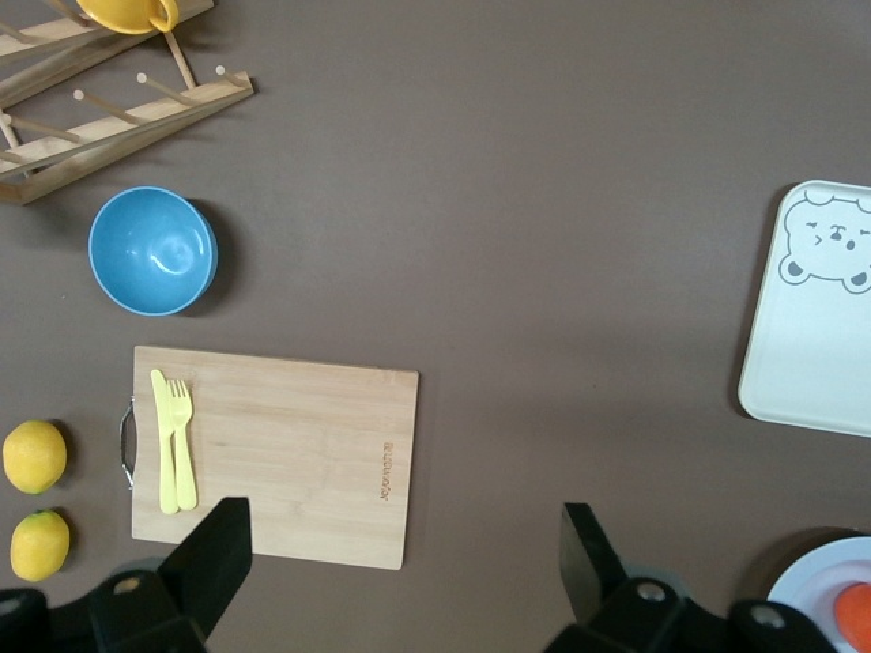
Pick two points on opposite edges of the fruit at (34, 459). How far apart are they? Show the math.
Real size ≈ 8.1 cm
Opposite edges: (34, 421), (34, 493)
Size in pixels = 493 − 421 = 72 px
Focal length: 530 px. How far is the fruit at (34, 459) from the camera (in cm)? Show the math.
Depth = focal length × real size / size in pixels = 530 × 8.1 / 72 = 59.6 cm
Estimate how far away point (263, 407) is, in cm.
60.6
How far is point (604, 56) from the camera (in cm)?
56.1
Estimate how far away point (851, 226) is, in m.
0.567
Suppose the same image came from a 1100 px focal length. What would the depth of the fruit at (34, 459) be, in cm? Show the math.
Depth = focal length × real size / size in pixels = 1100 × 8.1 / 72 = 123.8 cm
